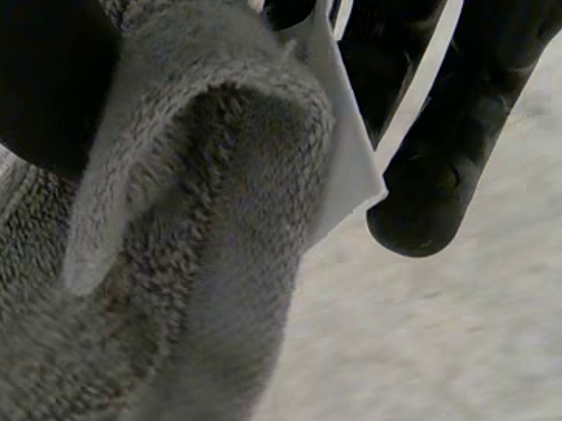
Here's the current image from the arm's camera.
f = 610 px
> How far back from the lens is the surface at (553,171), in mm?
597 millimeters
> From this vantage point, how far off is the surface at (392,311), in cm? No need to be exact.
62 centimeters
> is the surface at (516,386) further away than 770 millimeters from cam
nope
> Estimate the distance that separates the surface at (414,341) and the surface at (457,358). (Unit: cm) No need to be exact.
4 centimeters
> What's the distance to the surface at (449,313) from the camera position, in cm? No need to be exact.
61 centimeters
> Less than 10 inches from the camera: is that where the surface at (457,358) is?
nope
